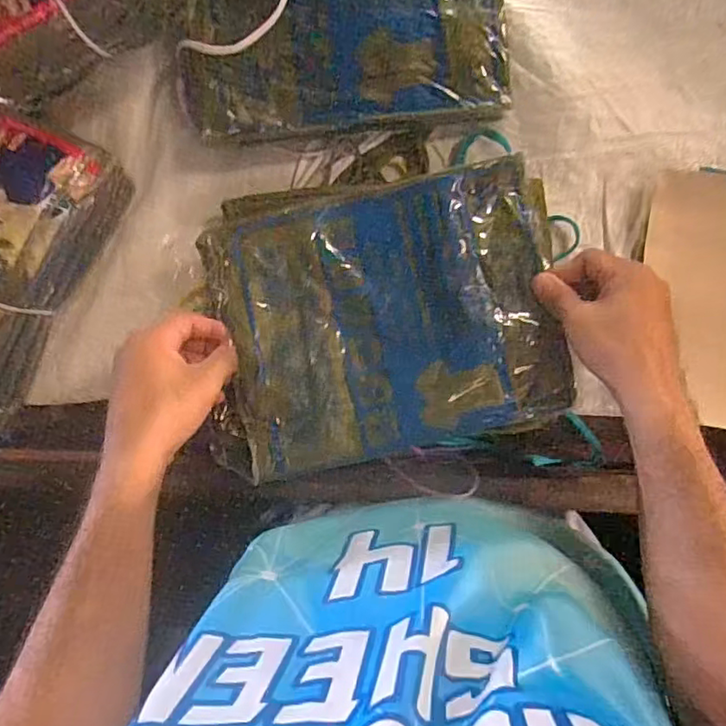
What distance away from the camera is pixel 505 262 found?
471mm

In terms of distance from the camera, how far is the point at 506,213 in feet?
1.550

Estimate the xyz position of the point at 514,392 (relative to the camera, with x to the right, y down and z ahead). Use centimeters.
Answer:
(12.2, 2.4, 46.8)

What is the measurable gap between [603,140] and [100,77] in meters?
0.480

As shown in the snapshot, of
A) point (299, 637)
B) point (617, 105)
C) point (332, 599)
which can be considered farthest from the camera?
point (617, 105)

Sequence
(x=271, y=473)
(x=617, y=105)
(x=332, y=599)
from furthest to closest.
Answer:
(x=617, y=105)
(x=271, y=473)
(x=332, y=599)

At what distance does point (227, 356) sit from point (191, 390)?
0.050 meters

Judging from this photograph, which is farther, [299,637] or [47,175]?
[47,175]

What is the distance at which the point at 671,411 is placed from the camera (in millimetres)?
384

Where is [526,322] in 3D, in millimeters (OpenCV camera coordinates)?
(131, -32, 467)

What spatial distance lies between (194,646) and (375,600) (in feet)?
0.344

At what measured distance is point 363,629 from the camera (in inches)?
12.68

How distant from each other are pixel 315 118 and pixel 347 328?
0.646 feet

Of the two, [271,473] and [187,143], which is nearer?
[271,473]

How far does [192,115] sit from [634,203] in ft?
1.329

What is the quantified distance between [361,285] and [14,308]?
0.293 m

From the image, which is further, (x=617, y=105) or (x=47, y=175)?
(x=617, y=105)

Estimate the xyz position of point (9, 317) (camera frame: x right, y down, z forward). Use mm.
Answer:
(-298, -38, 492)

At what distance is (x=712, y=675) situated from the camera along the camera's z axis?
358 mm

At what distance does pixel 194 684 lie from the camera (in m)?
0.284

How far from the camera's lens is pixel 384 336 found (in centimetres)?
47.8

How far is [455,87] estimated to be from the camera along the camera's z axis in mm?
511

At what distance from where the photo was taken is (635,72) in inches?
20.67
